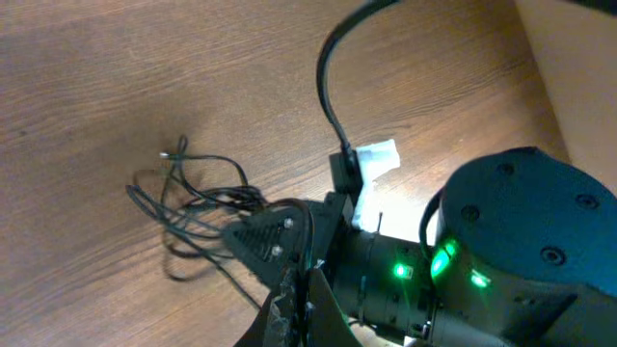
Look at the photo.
**Question:** Tell me which of the white tag at <375, 165> and point <471, 167> sits nearer to the lens.
**Answer:** Point <471, 167>

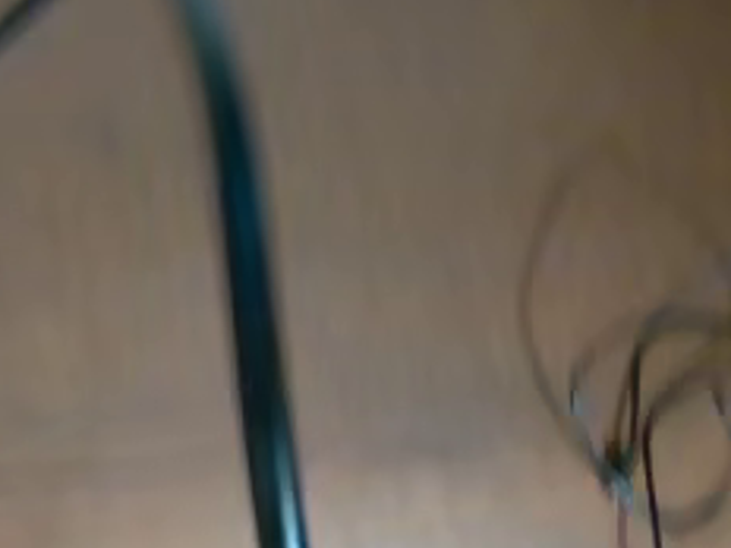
**Question:** Tell me which of point <426, 360> and point <726, 1> sits nearer to the lens.
**Answer:** Point <426, 360>

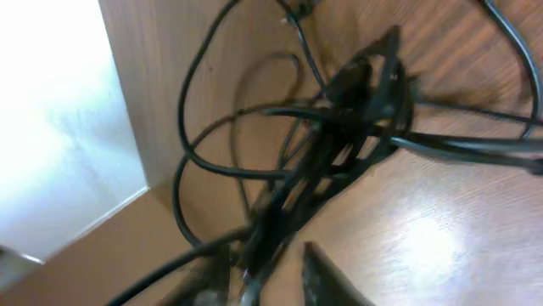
**Question:** Tell me which of the white wall at <58, 127> and point <109, 267> sits nearer to the lens.
**Answer:** The white wall at <58, 127>

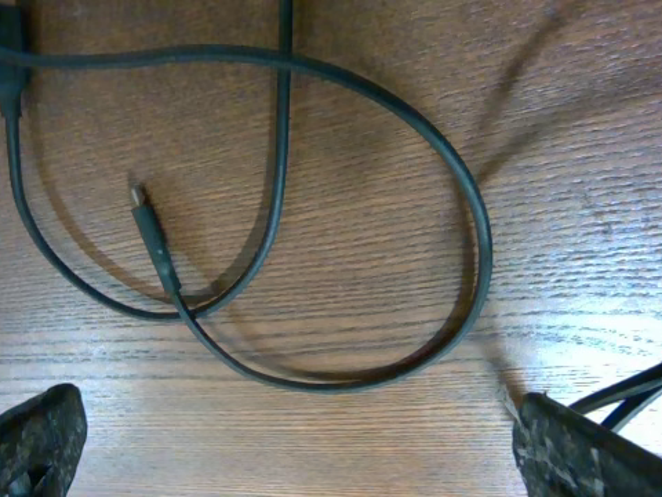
**Question:** Tell me which of point <31, 217> and point <648, 138> sits nearer to the lens.
**Answer:** Point <648, 138>

